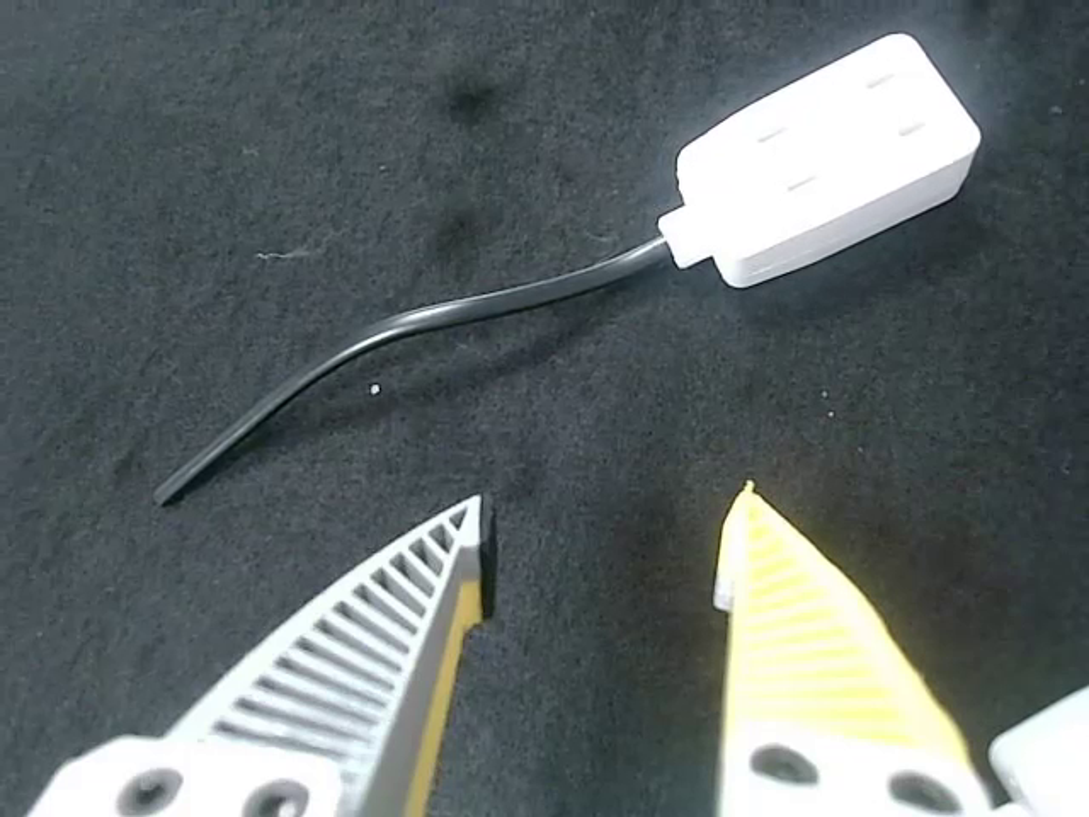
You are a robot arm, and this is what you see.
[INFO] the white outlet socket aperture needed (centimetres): 3.3
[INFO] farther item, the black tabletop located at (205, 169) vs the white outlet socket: black tabletop
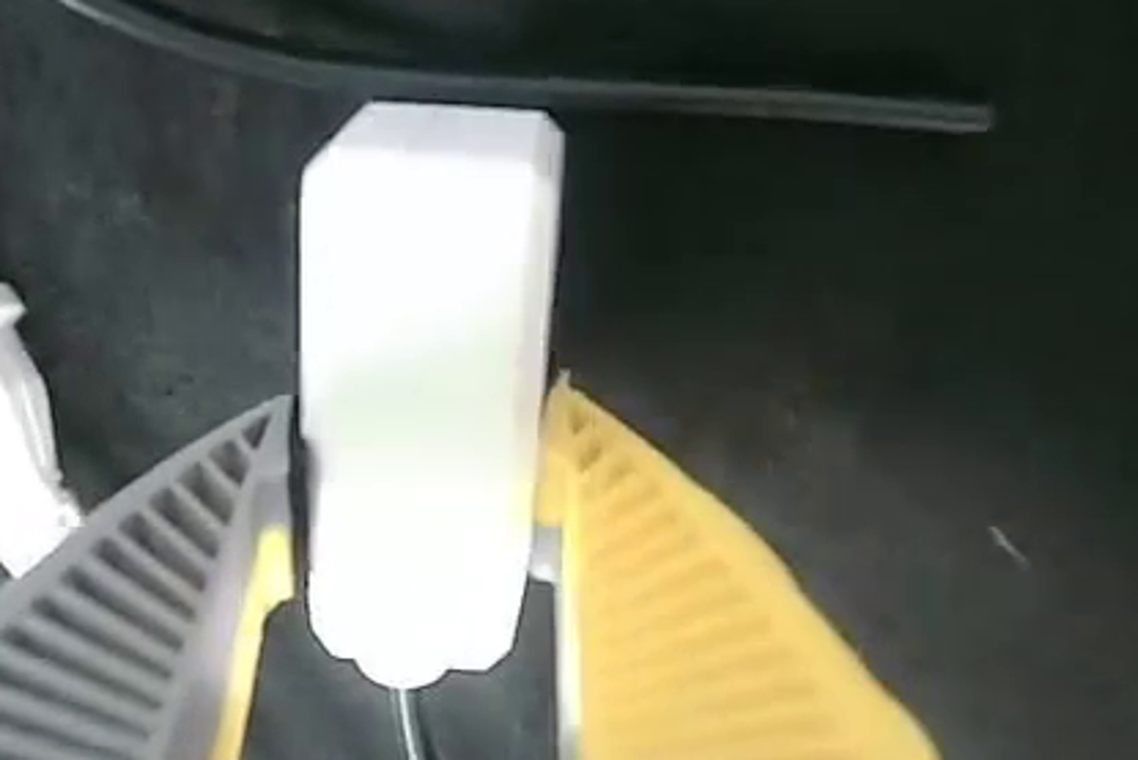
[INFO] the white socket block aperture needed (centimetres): 2.2
